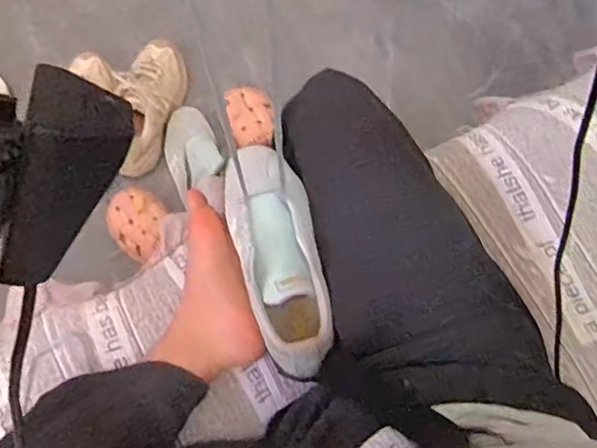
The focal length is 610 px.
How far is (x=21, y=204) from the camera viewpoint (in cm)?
18.3

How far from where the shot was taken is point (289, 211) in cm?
64.4

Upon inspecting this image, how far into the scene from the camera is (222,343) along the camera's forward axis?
62.5cm

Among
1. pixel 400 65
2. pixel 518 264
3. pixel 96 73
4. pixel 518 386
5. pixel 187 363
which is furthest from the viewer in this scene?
pixel 400 65

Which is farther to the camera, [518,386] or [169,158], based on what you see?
[169,158]

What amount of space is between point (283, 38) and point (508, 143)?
2.135 feet

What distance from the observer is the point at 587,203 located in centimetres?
68.9

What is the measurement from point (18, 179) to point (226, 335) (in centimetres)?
46.6

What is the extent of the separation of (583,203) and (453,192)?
14.5 centimetres

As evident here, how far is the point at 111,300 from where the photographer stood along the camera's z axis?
69.3 centimetres

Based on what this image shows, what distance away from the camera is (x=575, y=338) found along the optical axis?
0.664 m

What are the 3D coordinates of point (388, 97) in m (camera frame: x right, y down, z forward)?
(0.178, -0.251, 1.205)

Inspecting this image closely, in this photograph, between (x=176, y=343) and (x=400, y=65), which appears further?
(x=400, y=65)

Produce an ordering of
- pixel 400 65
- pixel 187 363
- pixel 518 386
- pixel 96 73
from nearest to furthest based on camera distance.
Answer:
pixel 518 386 → pixel 187 363 → pixel 96 73 → pixel 400 65

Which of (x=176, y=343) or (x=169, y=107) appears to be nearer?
(x=176, y=343)

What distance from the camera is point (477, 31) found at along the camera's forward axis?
1.170 metres

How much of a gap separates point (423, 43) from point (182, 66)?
18.38 inches

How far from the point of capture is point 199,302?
0.639 m

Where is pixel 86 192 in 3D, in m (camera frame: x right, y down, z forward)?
(-0.068, -0.010, 0.196)

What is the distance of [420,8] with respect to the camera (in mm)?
1178

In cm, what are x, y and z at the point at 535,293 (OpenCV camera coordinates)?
(26.1, 7.6, 66.7)

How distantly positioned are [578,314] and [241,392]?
0.381 metres

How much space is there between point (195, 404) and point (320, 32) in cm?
83.5
